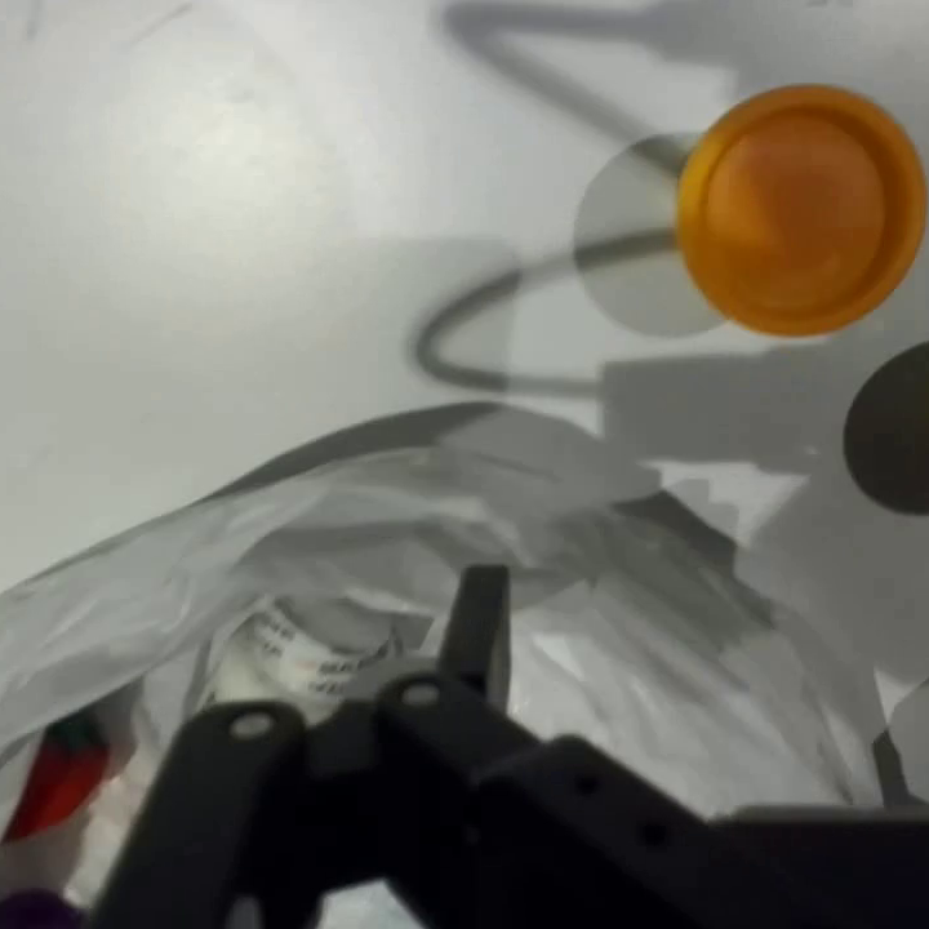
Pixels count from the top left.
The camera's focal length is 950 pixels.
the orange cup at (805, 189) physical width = 5 cm
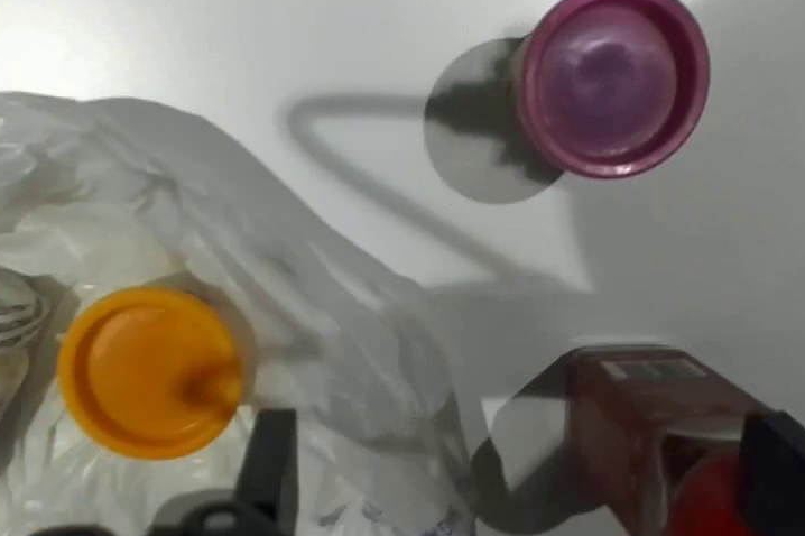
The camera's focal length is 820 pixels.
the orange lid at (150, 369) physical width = 5 cm
